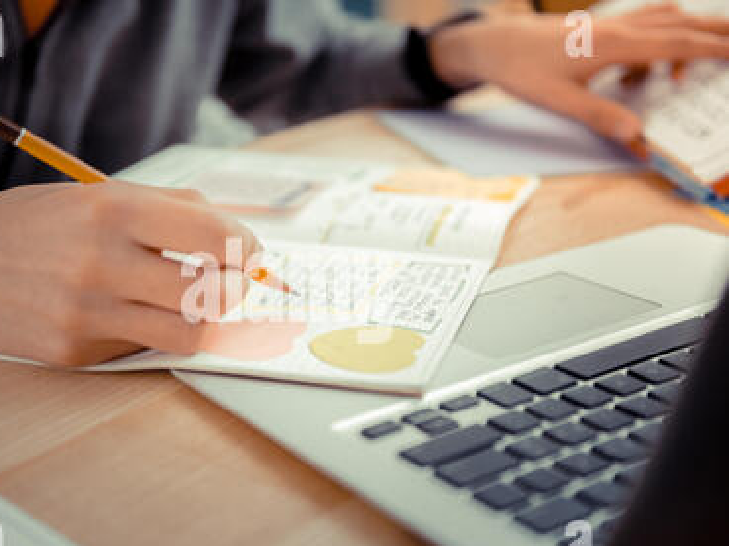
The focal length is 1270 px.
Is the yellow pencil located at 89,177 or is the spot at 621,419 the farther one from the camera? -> The yellow pencil located at 89,177 is the more distant one.
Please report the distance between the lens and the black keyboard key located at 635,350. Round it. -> The camera is 52 centimeters from the black keyboard key located at 635,350.
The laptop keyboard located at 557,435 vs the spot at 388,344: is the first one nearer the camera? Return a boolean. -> true
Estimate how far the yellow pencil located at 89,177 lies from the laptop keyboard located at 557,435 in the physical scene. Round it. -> ~25 centimeters
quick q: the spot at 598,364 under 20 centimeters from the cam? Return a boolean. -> false
